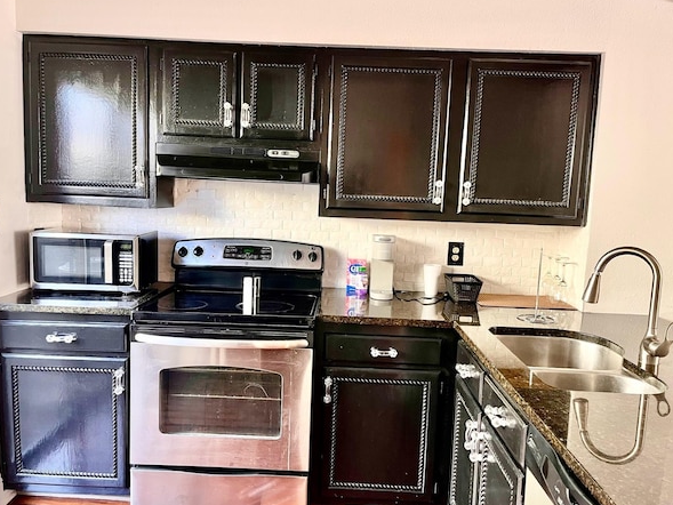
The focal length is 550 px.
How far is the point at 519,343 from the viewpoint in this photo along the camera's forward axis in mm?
2145

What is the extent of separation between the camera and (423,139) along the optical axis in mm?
2456

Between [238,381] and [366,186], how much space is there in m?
1.00

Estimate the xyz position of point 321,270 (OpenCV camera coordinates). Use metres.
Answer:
(-0.07, 0.09, 2.73)

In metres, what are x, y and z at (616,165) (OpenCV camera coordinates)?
(1.20, -0.37, 2.38)

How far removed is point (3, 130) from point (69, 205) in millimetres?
508

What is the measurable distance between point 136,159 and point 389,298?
1310mm

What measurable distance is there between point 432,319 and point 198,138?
50.6 inches

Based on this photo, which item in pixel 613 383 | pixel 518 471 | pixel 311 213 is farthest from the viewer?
pixel 311 213

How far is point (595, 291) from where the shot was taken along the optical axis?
1.72 m

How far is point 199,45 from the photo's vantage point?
242 cm

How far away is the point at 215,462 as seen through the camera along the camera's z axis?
2.26m

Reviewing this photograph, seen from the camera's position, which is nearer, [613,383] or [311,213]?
[613,383]

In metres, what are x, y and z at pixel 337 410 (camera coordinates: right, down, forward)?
(0.00, 0.66, 2.29)

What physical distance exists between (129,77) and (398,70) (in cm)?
118

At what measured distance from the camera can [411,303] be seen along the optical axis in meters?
2.56

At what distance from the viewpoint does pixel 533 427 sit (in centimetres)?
136

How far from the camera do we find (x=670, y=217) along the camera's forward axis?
7.86ft

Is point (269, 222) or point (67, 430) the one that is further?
point (269, 222)

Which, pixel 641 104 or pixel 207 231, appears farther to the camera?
pixel 207 231

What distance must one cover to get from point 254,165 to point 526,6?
4.38ft

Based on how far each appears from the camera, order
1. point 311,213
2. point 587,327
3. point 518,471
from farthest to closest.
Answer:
point 311,213
point 587,327
point 518,471

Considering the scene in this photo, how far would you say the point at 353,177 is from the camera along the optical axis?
2.48m
